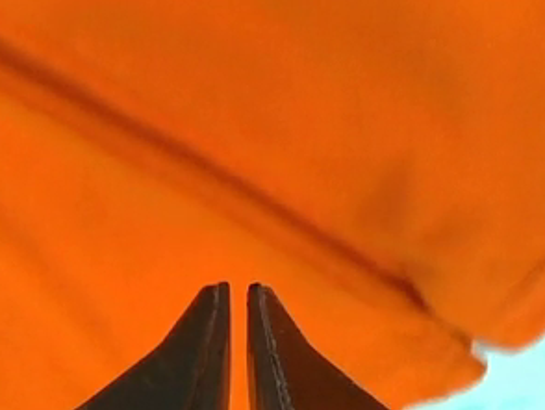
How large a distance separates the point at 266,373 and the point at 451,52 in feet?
0.35

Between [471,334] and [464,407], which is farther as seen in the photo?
[464,407]

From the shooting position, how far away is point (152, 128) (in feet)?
0.59

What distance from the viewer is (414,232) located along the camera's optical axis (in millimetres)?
197

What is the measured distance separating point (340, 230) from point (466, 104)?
0.154 ft

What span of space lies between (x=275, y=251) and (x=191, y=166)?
0.04 m

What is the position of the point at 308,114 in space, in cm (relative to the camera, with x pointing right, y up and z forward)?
(0.9, 2.2, 18.0)

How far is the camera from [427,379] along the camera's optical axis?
0.23 metres

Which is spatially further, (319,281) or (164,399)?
(319,281)

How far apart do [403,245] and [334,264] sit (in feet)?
0.07

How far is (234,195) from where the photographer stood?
0.631ft

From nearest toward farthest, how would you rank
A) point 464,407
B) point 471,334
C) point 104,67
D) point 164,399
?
point 164,399 < point 104,67 < point 471,334 < point 464,407

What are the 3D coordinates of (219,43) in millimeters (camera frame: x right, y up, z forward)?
(-12, 37, 167)

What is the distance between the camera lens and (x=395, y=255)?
20.4 centimetres

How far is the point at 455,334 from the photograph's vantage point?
221 mm

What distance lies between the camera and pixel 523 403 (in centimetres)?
25.3

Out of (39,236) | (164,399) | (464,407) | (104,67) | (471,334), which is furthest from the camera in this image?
(464,407)

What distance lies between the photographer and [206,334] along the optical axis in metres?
0.11

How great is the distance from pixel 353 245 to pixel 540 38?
72 mm

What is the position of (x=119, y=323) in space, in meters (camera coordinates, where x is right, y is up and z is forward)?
(-0.045, -0.035, 0.213)

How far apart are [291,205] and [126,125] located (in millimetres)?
49

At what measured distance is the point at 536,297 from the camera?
208 millimetres

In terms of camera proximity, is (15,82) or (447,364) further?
(447,364)
